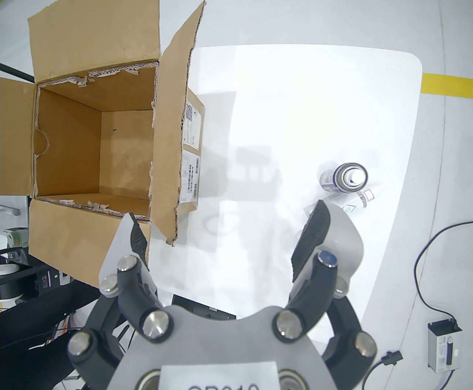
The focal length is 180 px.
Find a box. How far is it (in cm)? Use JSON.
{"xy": [97, 45], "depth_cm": 26.5}
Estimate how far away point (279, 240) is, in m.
0.372
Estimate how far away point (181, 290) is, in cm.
44.0
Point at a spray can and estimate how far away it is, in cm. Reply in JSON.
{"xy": [347, 178], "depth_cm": 24.4}
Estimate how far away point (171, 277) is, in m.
0.445
